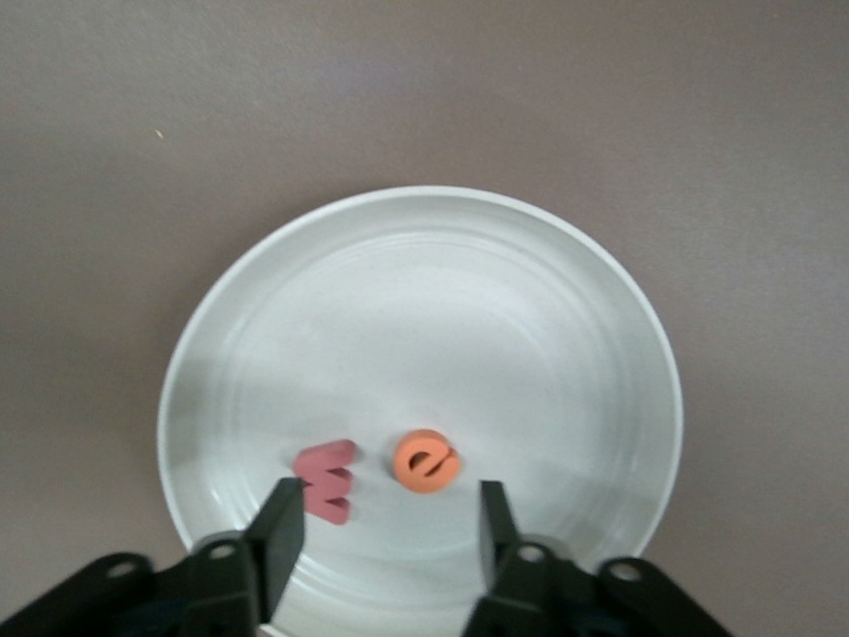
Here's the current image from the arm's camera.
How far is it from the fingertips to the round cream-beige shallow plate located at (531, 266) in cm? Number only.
9.9
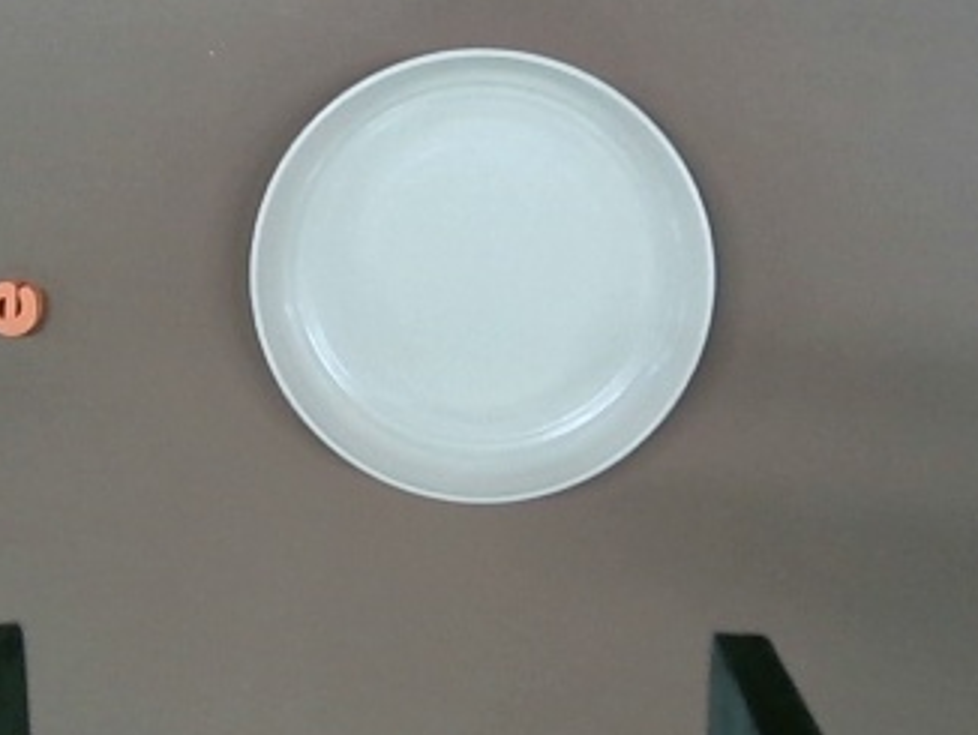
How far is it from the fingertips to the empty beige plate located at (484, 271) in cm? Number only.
35.5
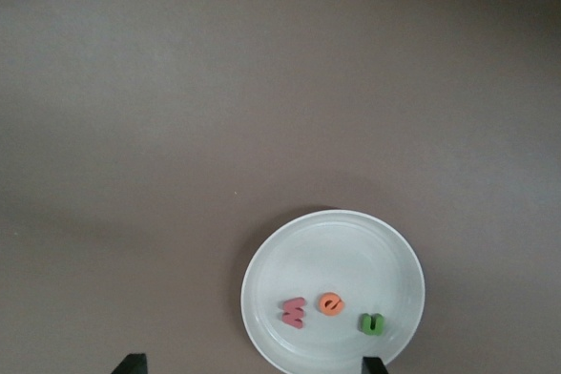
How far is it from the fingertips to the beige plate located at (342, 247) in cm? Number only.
25.4
